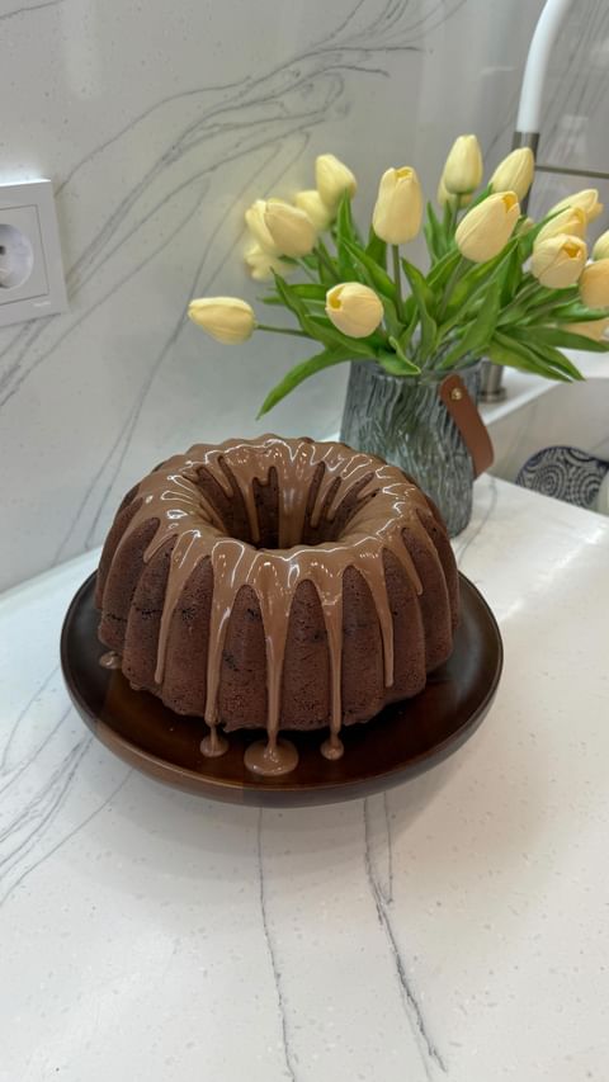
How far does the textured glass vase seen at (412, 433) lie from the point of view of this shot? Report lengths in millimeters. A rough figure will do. roughly 941 mm
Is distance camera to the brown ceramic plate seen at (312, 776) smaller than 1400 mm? yep
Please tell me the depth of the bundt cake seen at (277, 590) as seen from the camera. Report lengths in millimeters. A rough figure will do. roughly 648 mm
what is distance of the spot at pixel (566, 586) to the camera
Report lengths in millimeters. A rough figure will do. roughly 936 mm
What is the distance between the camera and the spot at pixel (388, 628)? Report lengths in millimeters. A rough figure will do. roughly 669 mm
